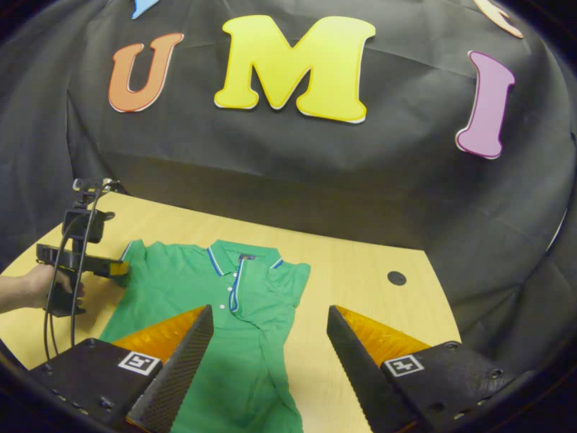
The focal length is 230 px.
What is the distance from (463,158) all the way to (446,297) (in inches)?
19.56

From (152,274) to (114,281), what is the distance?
9.1cm

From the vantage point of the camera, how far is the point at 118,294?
325mm

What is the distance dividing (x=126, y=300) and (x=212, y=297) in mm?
173

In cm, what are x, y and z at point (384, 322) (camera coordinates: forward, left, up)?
(38.0, -19.3, -23.7)

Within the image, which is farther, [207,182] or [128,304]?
[207,182]

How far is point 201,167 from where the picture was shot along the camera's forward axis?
1.770 ft

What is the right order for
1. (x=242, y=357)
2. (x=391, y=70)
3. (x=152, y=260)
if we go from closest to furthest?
(x=242, y=357)
(x=391, y=70)
(x=152, y=260)

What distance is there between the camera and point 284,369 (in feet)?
0.897

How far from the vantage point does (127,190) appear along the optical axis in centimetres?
64.3

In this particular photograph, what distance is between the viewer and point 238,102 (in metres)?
0.441

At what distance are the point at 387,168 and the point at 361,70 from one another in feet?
0.817

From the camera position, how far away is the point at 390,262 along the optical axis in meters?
0.553

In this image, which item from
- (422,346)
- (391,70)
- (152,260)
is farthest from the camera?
(152,260)

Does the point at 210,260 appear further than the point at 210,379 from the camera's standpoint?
Yes

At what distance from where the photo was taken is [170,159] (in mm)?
540

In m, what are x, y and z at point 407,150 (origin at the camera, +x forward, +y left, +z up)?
(0.425, -0.259, 0.157)

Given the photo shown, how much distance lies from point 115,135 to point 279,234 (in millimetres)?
627

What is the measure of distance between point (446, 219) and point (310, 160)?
413 mm

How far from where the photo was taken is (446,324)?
36.2 cm

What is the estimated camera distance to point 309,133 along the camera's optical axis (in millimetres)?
454

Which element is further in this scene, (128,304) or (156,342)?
(128,304)

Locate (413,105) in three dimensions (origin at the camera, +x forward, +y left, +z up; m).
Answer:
(0.367, -0.264, 0.254)
